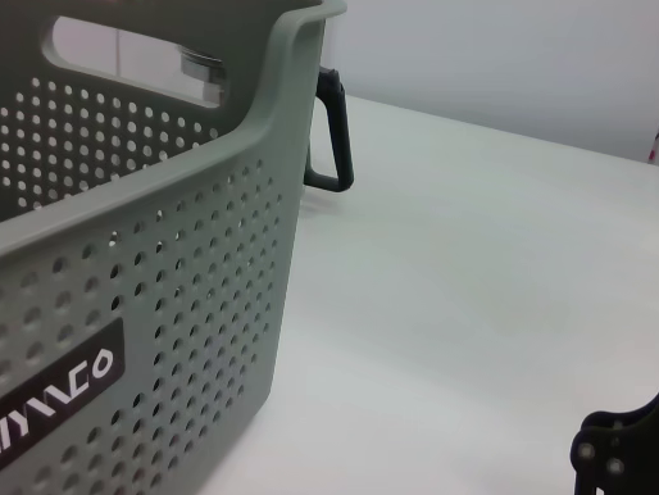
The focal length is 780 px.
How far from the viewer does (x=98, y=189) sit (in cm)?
20.7

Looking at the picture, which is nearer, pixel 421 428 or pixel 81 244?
pixel 81 244

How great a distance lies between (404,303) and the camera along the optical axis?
19.56 inches

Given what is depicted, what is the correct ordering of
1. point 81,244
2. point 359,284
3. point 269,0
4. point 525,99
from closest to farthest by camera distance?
point 81,244 < point 269,0 < point 359,284 < point 525,99

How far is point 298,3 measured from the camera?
1.101 ft

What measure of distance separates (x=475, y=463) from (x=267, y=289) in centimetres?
13.1

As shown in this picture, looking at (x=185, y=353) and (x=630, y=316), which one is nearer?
(x=185, y=353)

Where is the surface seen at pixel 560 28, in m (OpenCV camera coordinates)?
(0.257, -0.243, 0.866)

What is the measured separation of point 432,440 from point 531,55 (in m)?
0.624

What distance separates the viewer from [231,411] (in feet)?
1.083

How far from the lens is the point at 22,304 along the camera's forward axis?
0.622ft

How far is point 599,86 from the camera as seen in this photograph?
2.874ft

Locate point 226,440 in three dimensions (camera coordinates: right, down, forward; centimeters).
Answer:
(-4.4, 8.2, 33.6)

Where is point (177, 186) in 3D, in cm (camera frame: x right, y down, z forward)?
(-4.5, -1.8, 23.4)

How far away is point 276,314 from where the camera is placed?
0.349 m

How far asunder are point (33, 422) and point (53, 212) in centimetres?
5.9

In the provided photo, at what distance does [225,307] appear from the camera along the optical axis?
29.5 cm

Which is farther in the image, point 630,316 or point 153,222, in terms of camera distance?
point 630,316

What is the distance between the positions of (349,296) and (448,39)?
515 millimetres

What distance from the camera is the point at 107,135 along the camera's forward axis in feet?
1.357

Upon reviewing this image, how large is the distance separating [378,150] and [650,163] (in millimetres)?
340

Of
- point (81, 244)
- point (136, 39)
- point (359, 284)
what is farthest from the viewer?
point (136, 39)

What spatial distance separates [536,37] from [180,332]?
0.724 metres
